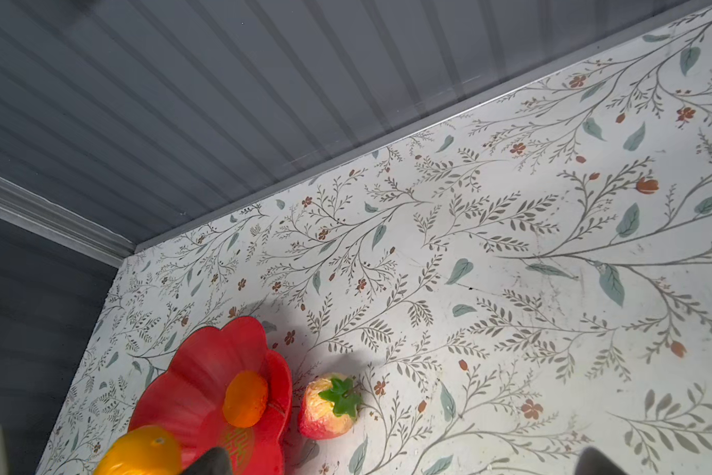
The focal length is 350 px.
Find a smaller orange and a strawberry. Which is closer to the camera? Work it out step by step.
Smaller orange: at (244, 403), depth ≈ 35.7 cm
Strawberry: at (330, 401), depth ≈ 29.8 cm
Comparison: 29.8 < 35.7
Answer: strawberry
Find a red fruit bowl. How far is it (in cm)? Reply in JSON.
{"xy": [179, 405], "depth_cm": 41.8}
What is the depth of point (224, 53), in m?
0.421
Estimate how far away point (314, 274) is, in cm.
44.0
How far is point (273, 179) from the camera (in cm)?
60.4
